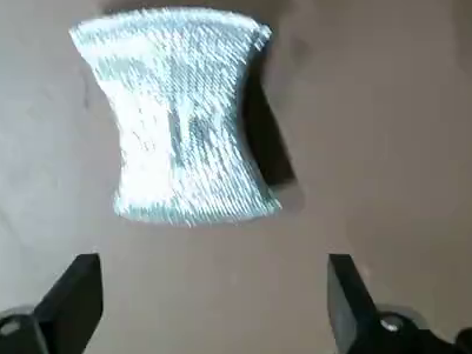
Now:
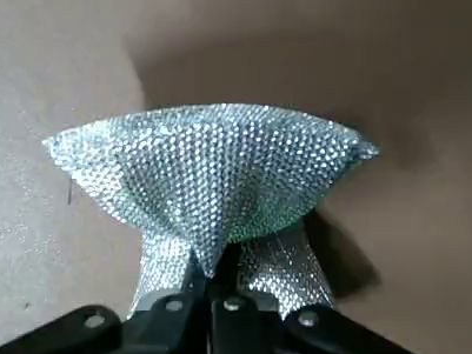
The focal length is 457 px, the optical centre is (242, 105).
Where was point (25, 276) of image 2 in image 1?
[53, 157]
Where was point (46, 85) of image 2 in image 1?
[69, 19]
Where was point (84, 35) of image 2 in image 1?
out of view
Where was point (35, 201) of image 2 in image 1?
[61, 101]
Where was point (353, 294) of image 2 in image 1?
[281, 173]
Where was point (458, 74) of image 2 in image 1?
[343, 13]
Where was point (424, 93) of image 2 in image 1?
[321, 26]
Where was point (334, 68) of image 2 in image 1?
[259, 8]
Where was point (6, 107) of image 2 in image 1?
[42, 34]
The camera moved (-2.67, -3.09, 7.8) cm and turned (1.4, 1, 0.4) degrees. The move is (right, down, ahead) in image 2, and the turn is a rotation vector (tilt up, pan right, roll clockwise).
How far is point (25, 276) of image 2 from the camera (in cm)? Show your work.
In image 1: (53, 157)
Lens distortion: small
Corrected for the turn = (53, 157) rotated by (-1.4, -1, -0.4) degrees = (43, 170)
Parallax in y = 170 - 276 = -106 px
Pixels from centre = 170 - 105 = 65 px
Depth = (focal length × move down - pixels from centre × move ahead) / parallax = (457 × (-3.09) - 65 × 7.8) / (-106) = (-1412.13 - 507) / (-106) = -1919.13 / (-106) = 18.1 cm
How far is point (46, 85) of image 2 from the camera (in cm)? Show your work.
In image 1: (69, 19)
Lens distortion: small
Corrected for the turn = (69, 19) rotated by (-1.4, -1, -0.4) degrees = (60, 31)
Parallax in y = 31 - 85 = -54 px
Pixels from centre = 31 - 105 = -74 px
Depth = (focal length × move down - pixels from centre × move ahead) / parallax = (457 × (-3.09) - (-74) × 7.8) / (-54) = (-1412.13 - (-577.2)) / (-54) = -834.93 / (-54) = 15.5 cm
